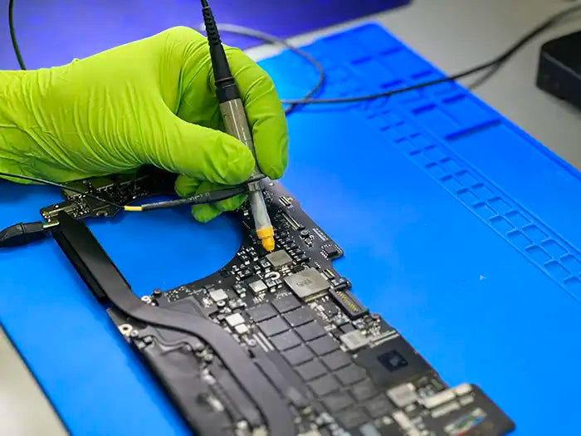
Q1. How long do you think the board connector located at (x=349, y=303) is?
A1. 0.021 m

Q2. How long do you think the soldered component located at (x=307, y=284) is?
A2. 0.024 m

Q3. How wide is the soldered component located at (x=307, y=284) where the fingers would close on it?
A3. 0.017 m

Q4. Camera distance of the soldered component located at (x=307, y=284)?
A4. 0.689 m

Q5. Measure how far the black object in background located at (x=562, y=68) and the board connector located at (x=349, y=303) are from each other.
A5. 0.246 m

